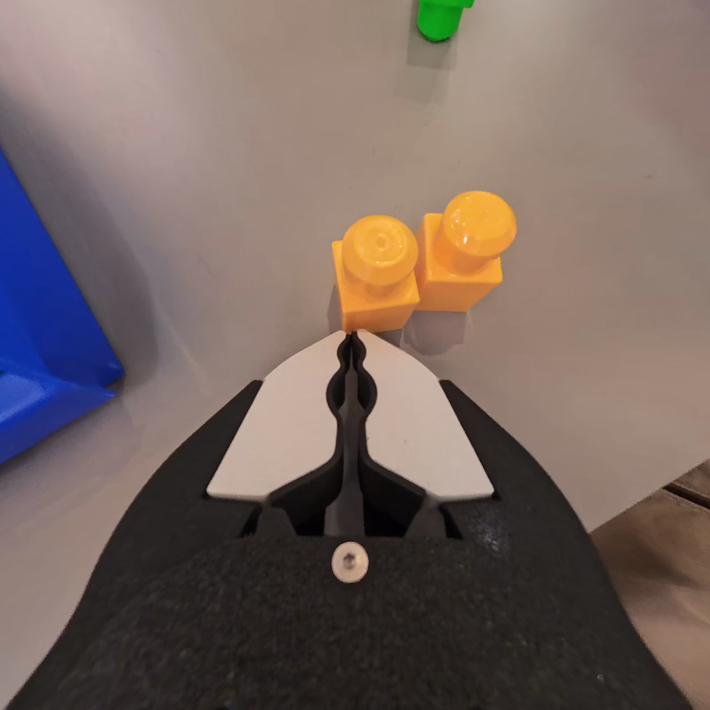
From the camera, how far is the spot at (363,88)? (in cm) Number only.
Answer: 18.5
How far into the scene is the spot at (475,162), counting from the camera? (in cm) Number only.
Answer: 17.7
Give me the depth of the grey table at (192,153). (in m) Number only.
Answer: 0.172
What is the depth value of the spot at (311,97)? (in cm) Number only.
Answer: 18.3
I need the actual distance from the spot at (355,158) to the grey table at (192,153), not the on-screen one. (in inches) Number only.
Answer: 3.7
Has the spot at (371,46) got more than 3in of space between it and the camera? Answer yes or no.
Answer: yes
